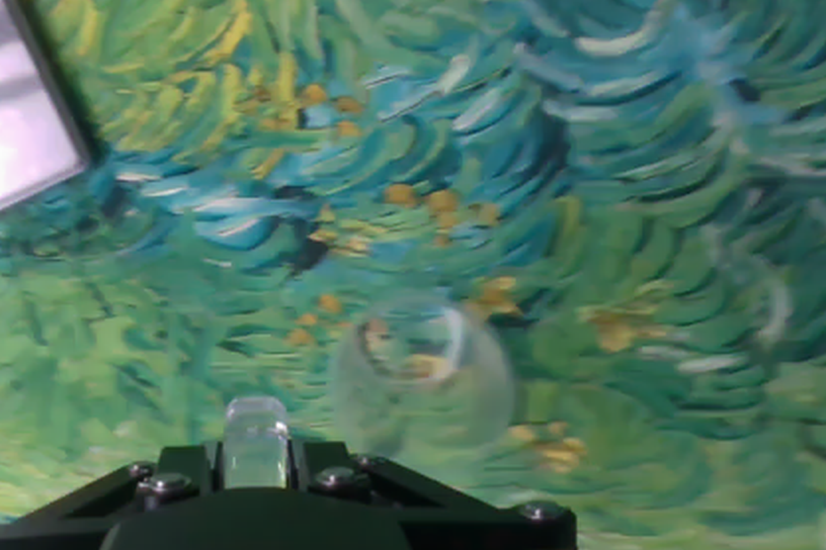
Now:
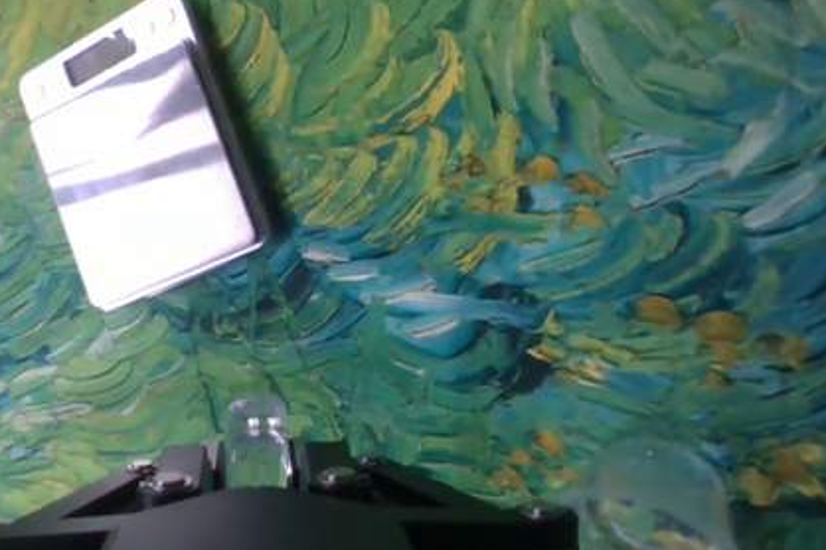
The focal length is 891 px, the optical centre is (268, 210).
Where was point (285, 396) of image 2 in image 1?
[108, 301]
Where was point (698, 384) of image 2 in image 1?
[430, 245]
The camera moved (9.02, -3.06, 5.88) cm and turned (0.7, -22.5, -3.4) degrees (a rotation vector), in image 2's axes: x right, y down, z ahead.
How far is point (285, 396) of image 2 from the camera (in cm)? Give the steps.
Same point in image 1: (108, 301)
Lens distortion: small
With the camera's turn undone = (108, 301) rotated by (-0.7, 22.5, 3.4) degrees = (457, 314)
Disparity in x = 457 - 285 = 172 px
Pixels from centre = 457 - 268 = 189 px
Depth = (focal length * move right - pixels from centre * move ahead) / disparity = (891 * 9.02 - 189 * 5.88) / 172 = (8036.82 - 1111.32) / 172 = 6925.5 / 172 = 40.3 cm
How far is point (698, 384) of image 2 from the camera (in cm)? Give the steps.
Same point in image 1: (430, 245)
Lens distortion: small
With the camera's turn undone = (430, 245) rotated by (-0.7, 22.5, 3.4) degrees = (839, 286)
Disparity in x = 839 - 698 = 141 px
Pixels from centre = 839 - 268 = 571 px
Depth = (focal length * move right - pixels from centre * move ahead) / disparity = (891 * 9.02 - 571 * 5.88) / 141 = (8036.82 - 3357.48) / 141 = 4679.34 / 141 = 33.2 cm
